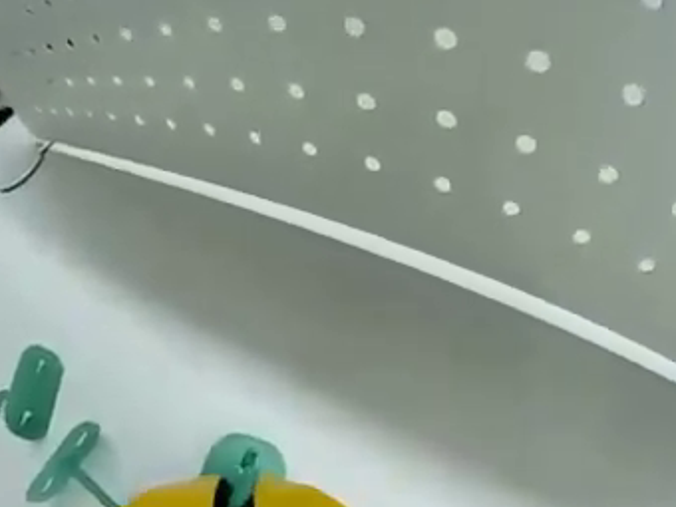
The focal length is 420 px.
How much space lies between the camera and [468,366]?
14.9 cm

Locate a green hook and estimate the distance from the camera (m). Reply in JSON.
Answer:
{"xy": [237, 466], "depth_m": 0.113}

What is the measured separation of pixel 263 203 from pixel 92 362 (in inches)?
4.51

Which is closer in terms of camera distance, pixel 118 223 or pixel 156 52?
pixel 156 52

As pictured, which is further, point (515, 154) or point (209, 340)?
point (209, 340)

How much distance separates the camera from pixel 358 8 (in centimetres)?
10.0

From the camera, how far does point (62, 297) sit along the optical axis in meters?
0.190

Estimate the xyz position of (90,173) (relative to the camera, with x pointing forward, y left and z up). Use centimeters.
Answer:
(25.5, 17.0, 5.9)

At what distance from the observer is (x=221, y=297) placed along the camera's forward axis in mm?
179

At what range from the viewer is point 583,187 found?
10.7 cm

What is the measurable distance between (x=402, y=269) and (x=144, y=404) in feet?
0.400

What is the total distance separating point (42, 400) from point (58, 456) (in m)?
0.036

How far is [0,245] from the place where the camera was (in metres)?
0.226

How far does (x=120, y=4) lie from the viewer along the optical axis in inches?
5.13

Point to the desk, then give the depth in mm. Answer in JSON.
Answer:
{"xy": [426, 386], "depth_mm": 146}

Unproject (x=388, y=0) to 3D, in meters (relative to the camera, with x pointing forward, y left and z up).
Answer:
(0.095, -0.017, 0.065)

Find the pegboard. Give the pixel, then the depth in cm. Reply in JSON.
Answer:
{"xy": [486, 8], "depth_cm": 8.4}

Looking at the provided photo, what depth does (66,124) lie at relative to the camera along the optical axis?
0.785ft

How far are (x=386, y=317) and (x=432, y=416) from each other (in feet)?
0.144

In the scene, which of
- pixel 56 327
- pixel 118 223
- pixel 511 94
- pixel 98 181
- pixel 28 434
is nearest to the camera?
pixel 511 94
